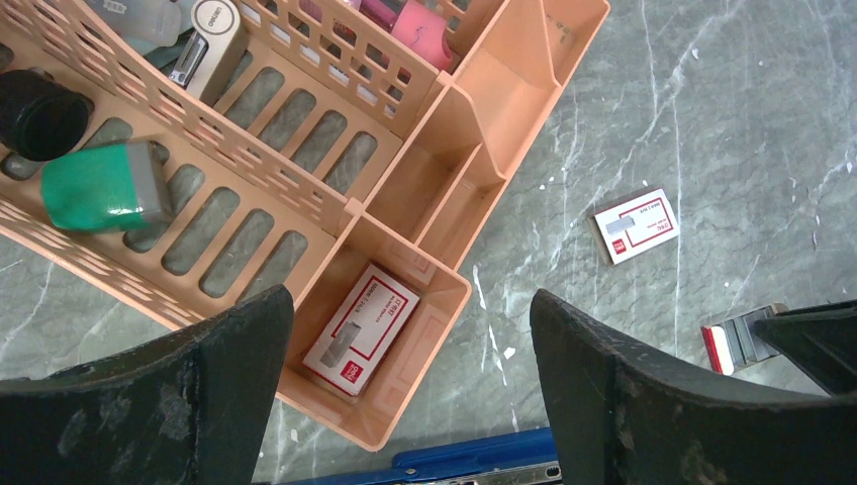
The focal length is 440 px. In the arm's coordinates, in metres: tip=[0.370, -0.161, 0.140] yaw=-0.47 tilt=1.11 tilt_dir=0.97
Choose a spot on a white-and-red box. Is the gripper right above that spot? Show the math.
White-and-red box: pixel (344, 358)
Going straight down, the gripper lands at: (366, 312)
Gap right in the picture ≈ -0.011 m
Gap up in the picture ≈ -0.027 m
Picture right, in the arm's axes = (cos(yaw), sin(yaw)) = (cos(-0.47), sin(-0.47)) = (0.892, -0.453)
Picture up, in the arm's axes = (-sin(yaw), cos(yaw)) = (0.453, 0.892)
Move = gap right × picture right + gap up × picture up = -0.011 × (0.892, -0.453) + (-0.027) × (0.453, 0.892) = (-0.022, -0.019) m
Target = tip + move = (0.370, -0.161) + (-0.022, -0.019) = (0.348, -0.180) m
Distance to move = √((-0.022)² + (-0.019)²) = 0.029 m
Lined up (within 0.02 m)? 0.029 ≥ 0.02, so no
